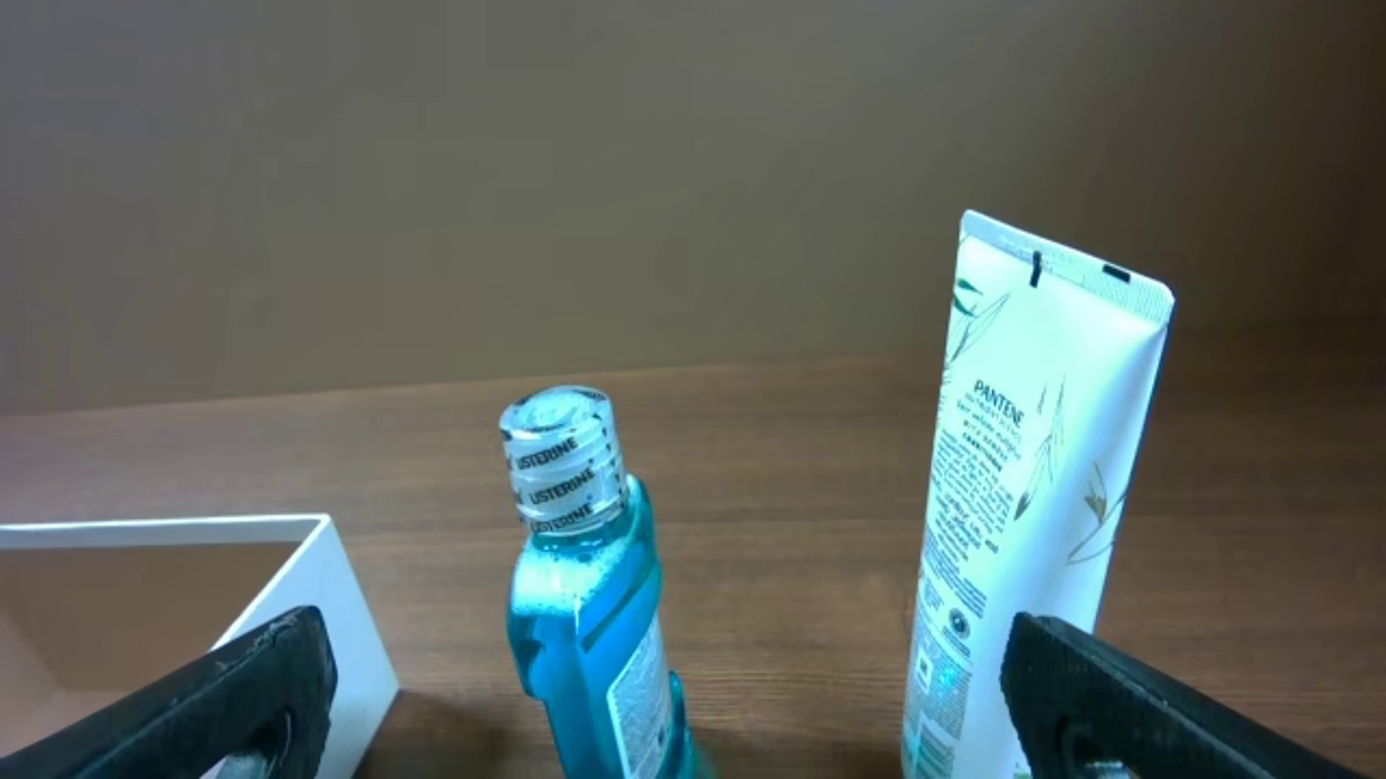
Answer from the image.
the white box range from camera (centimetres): 31.9
